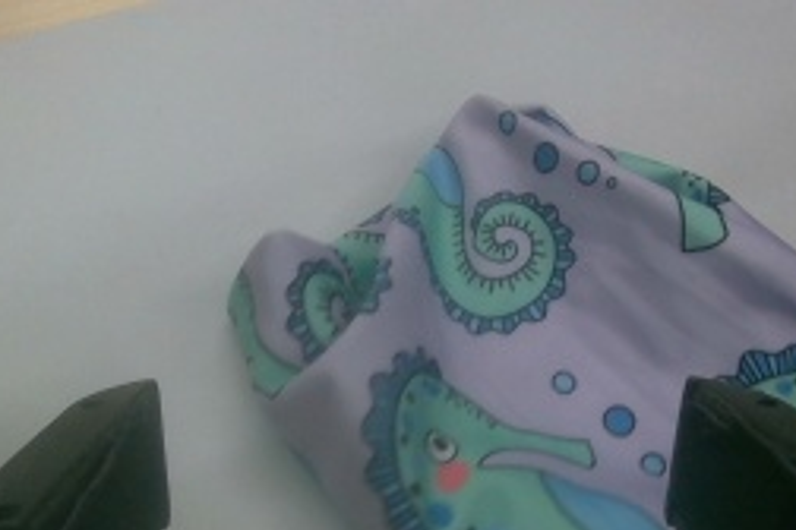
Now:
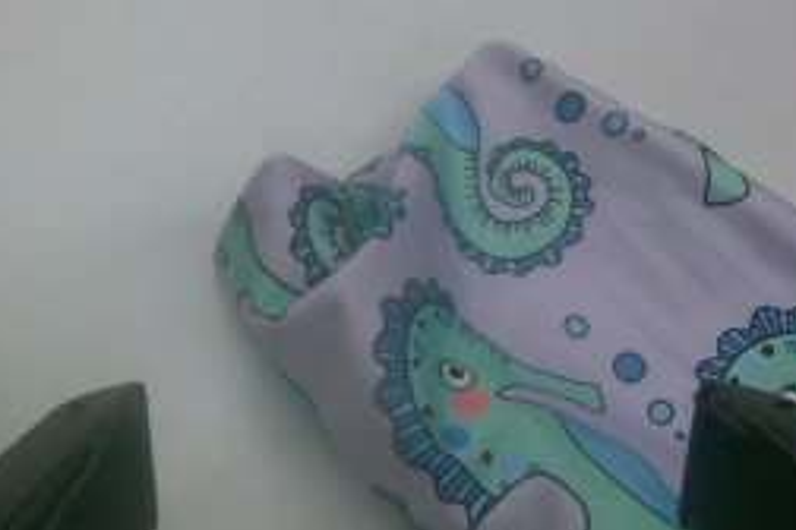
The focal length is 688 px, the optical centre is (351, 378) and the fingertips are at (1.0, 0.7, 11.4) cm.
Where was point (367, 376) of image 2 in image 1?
[357, 457]
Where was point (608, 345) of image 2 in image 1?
[596, 400]
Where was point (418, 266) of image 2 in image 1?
[406, 336]
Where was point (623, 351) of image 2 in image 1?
[612, 405]
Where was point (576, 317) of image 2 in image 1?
[563, 372]
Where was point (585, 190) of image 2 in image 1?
[567, 242]
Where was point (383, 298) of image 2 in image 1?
[373, 374]
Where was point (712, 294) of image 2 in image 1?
[697, 342]
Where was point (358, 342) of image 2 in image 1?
[348, 421]
